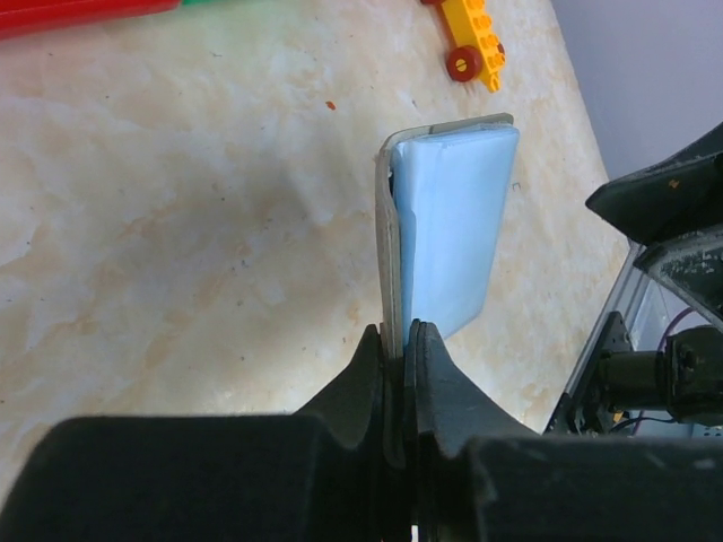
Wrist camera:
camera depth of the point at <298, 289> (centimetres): 26.4
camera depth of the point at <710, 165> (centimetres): 21.3
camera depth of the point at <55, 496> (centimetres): 3.2
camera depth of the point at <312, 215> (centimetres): 27.8
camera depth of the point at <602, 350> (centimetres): 52.0
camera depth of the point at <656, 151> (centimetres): 65.2
